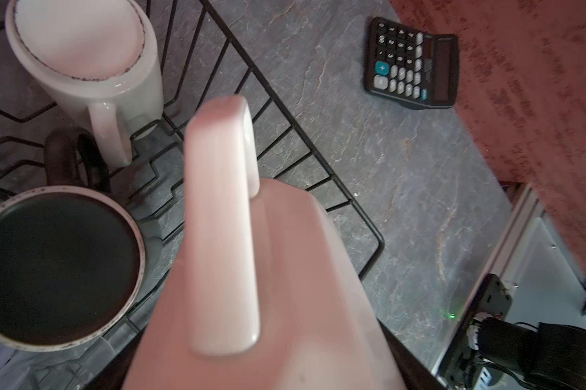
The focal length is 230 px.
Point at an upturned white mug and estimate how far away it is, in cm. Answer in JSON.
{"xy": [79, 49], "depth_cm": 14.2}
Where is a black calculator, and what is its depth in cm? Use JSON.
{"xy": [410, 62], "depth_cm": 35.3}
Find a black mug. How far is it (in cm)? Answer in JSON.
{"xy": [51, 265], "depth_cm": 11.8}
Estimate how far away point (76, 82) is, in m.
0.139
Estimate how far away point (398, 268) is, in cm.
34.9
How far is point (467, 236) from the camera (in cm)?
40.2
